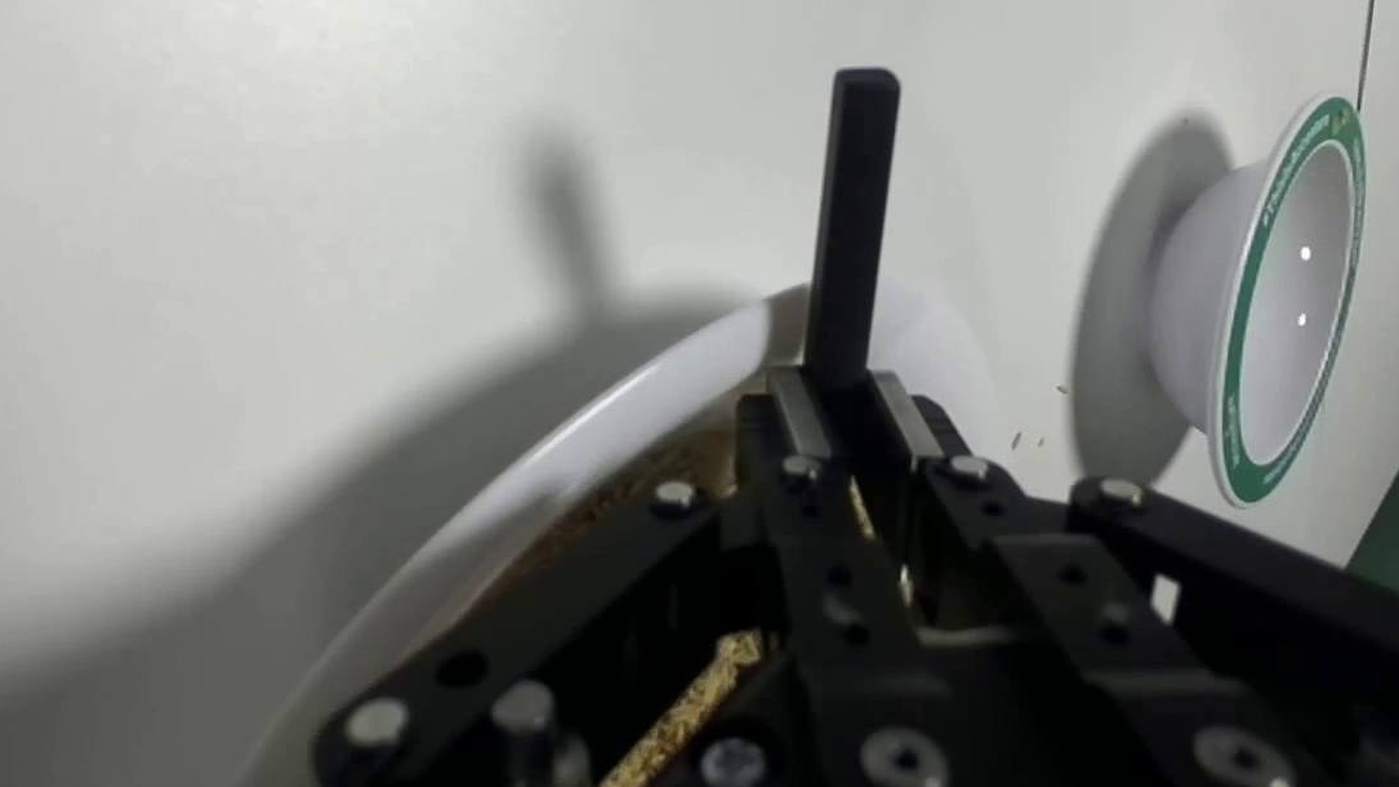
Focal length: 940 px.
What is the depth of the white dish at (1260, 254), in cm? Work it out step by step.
True size ~ 12.3 cm
Edge pixels: (1215, 475), (1284, 131)
Size in pixels = sqrt((1284 - 1215)**2 + (475 - 131)**2) = 351 px
Distance from the camera = focal length * true size / size in pixels = 940 * 12.3 / 351 = 32.9 cm
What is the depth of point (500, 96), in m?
0.169
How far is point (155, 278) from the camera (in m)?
0.137
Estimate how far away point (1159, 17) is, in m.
0.344
